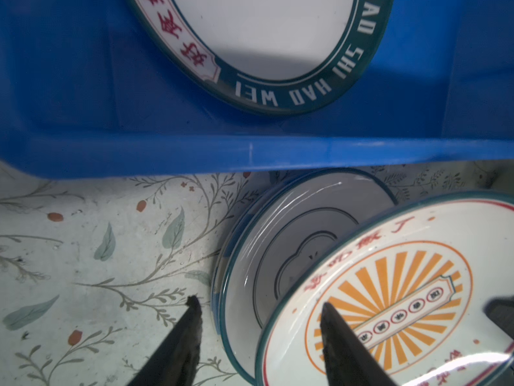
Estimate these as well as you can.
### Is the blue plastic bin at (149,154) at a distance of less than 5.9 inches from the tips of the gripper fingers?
yes

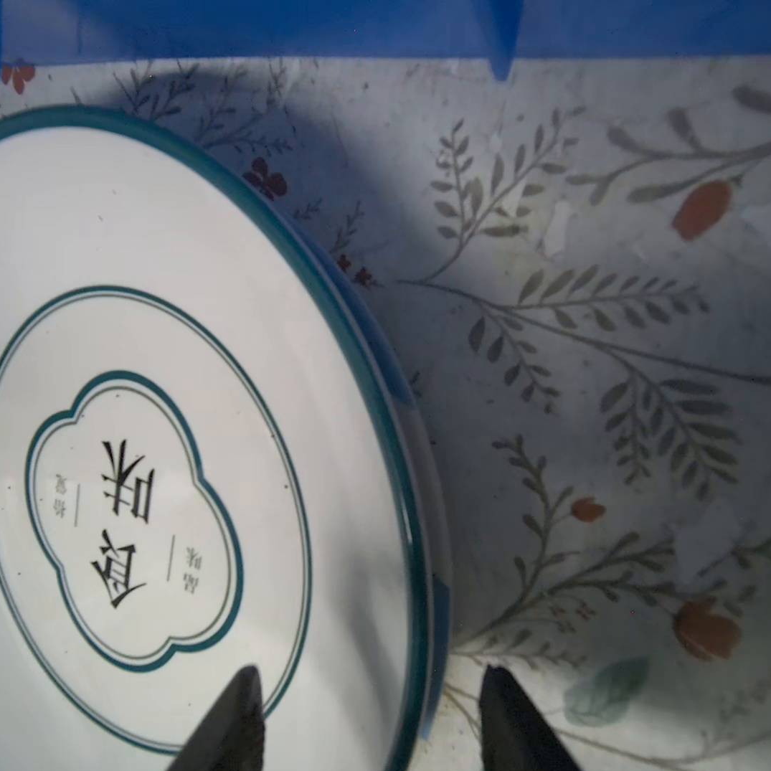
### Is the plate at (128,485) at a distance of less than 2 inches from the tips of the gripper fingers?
no

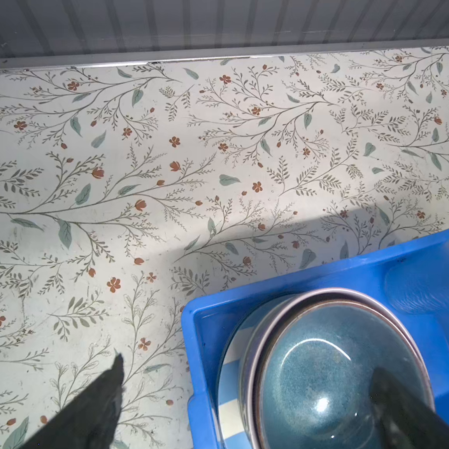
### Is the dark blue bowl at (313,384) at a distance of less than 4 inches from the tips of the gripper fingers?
no

